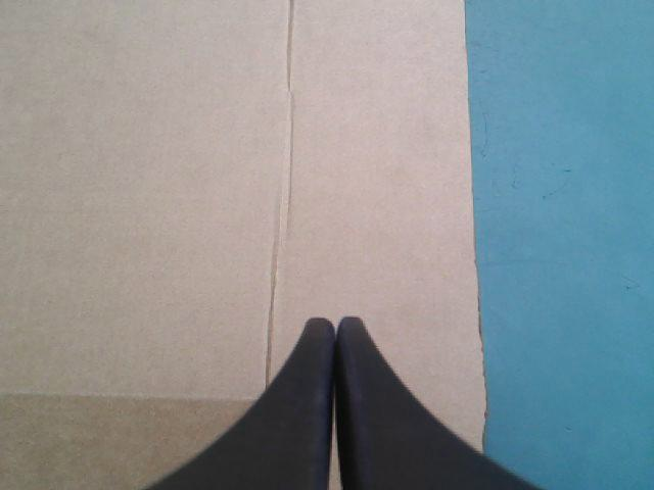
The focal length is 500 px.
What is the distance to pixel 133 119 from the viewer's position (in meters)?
0.28

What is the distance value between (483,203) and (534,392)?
0.09 m

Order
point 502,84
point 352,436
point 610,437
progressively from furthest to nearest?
point 502,84 > point 610,437 > point 352,436

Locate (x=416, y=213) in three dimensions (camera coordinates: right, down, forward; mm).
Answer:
(46, -4, 259)

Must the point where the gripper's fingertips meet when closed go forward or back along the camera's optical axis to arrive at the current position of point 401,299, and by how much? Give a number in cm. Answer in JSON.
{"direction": "forward", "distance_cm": 12.4}

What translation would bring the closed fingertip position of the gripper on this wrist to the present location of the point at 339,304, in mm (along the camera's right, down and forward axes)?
(5, 9, 125)

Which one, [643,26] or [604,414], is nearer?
[604,414]

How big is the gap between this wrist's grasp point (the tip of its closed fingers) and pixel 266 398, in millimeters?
41

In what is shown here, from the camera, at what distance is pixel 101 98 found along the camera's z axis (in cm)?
28.8

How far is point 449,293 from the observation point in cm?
24.6

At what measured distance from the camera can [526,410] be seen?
0.23 meters

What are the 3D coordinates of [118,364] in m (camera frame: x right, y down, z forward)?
(-0.099, 0.069, 0.243)

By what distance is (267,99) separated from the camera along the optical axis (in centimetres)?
28.4

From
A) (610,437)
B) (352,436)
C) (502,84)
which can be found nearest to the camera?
(352,436)

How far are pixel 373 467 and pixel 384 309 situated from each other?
0.604 feet

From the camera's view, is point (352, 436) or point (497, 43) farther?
point (497, 43)

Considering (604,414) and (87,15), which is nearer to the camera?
(604,414)

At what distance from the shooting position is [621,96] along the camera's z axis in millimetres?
269

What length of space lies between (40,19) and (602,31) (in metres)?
0.33

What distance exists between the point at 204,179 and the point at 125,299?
0.07m

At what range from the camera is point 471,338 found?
23.9 cm

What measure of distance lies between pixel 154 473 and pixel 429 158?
20.1 centimetres

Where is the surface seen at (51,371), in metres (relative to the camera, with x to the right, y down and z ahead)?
(-0.131, 0.072, 0.244)

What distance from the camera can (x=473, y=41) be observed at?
0.29 meters

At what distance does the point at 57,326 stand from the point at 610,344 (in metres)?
0.26

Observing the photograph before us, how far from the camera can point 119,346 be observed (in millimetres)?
245

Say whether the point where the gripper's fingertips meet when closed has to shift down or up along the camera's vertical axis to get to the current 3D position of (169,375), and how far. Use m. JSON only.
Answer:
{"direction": "down", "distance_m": 0.041}
